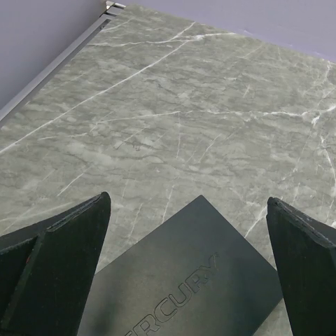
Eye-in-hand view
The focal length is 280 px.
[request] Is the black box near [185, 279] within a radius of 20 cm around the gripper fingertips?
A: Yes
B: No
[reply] A
